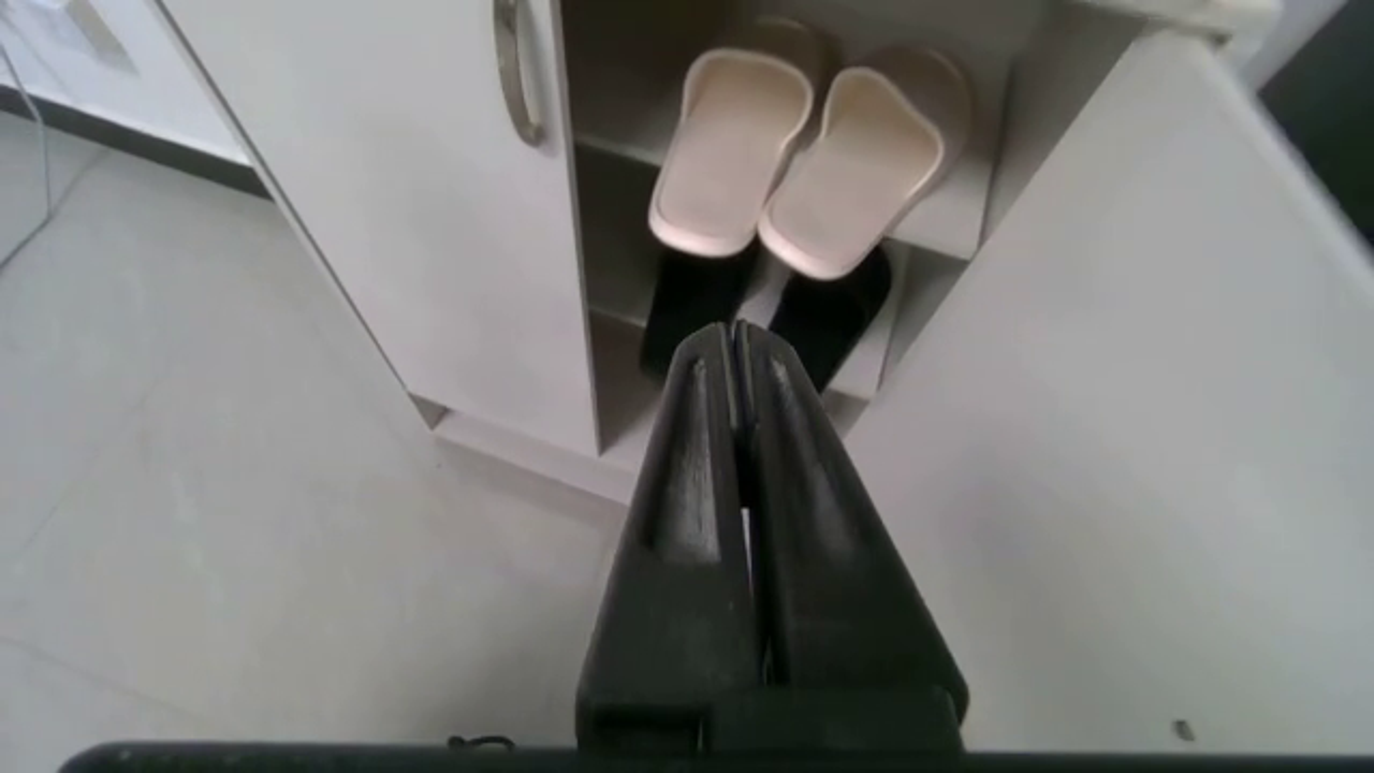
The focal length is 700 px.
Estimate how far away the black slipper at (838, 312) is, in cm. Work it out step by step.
Physical size ~ 8.1 cm
Edges: (791, 280), (864, 330)
Size in the image = sqrt((864 - 791)**2 + (330 - 280)**2) = 88 px
Distance = focal length * physical size / size in the image = 700 * 8.1 / 88 = 64.4 cm
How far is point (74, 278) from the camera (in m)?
1.082
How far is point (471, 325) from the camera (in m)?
0.697
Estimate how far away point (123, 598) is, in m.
0.922
